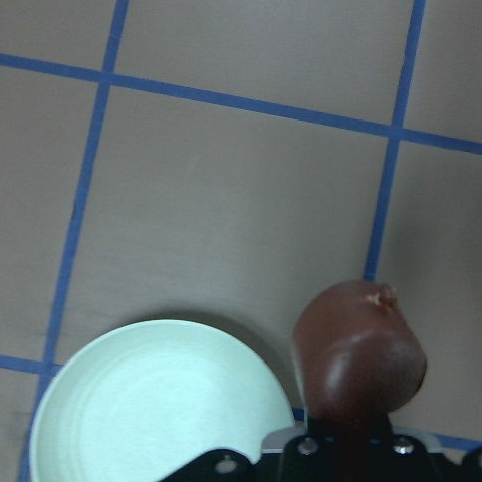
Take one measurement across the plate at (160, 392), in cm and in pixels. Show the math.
Actual size: about 18.6 cm
Edges: (41, 401), (287, 401)
Size in the image = 287 - 41 = 246 px
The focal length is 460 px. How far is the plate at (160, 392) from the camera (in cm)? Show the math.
Distance = focal length * actual size / size in the image = 460 * 18.6 / 246 = 34.8 cm
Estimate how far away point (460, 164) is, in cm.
38.5
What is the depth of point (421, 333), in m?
0.38
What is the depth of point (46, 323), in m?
0.38
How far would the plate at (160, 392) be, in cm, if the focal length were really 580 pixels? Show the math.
Distance = focal length * actual size / size in the image = 580 * 18.6 / 246 = 43.9 cm
